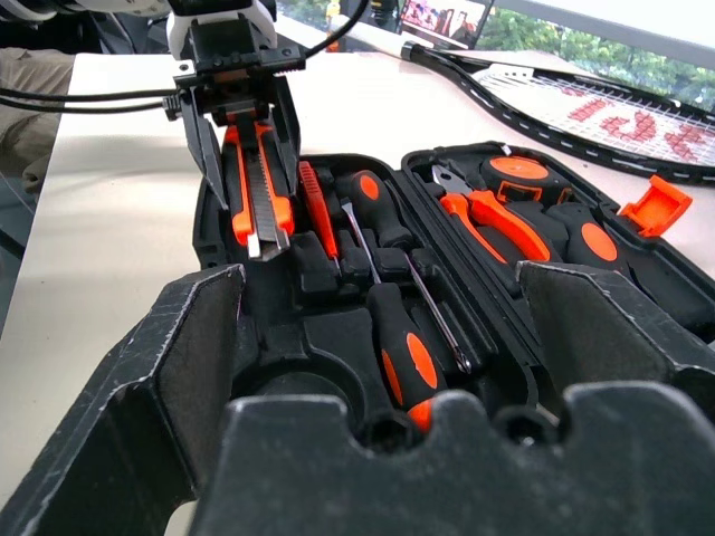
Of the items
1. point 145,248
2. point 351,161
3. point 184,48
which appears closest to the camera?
point 184,48

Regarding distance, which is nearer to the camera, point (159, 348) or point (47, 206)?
point (159, 348)

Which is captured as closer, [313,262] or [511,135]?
[313,262]

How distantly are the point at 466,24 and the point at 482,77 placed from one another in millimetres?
235

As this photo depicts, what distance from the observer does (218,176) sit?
23.9 centimetres

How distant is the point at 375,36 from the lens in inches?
27.61

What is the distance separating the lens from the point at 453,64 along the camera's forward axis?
661 millimetres

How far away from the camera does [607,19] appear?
792 millimetres

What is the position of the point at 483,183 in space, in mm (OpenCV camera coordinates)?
(104, -65, 347)

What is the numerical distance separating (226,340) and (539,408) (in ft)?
0.557

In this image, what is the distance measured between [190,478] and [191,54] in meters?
0.236

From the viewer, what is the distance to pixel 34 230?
11.27 inches

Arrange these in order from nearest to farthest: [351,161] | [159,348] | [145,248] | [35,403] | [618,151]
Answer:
[159,348], [35,403], [145,248], [351,161], [618,151]

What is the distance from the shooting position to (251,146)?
0.255 metres

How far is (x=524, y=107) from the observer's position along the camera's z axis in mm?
571

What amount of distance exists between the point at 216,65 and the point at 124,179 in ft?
0.539

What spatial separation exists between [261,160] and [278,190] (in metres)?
0.024

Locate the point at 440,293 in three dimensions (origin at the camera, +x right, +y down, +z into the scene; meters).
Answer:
(0.051, 0.016, 0.254)

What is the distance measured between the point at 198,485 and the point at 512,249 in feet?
0.843

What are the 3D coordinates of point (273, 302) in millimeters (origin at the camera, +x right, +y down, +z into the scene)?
(-41, 19, 234)

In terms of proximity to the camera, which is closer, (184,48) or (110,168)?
(184,48)

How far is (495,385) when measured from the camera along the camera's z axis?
211mm

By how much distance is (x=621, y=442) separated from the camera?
4.3 cm
